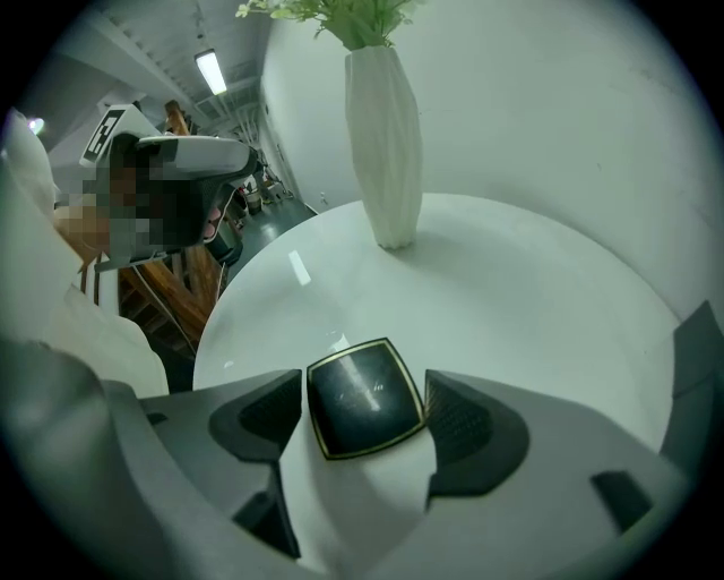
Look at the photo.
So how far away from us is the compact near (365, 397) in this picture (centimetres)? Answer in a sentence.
The camera sees the compact near (365, 397) at a depth of 9.5 centimetres.

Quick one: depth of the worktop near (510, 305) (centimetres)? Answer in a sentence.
The depth of the worktop near (510, 305) is 12.8 centimetres.

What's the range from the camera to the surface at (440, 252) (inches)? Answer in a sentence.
The camera sees the surface at (440, 252) at a depth of 7.6 inches.

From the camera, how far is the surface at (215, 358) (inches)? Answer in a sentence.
The depth of the surface at (215, 358) is 5.7 inches.

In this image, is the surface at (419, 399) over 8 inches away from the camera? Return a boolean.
False

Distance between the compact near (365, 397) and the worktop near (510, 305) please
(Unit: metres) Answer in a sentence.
The straight-line distance between the compact near (365, 397) and the worktop near (510, 305) is 0.149 metres.

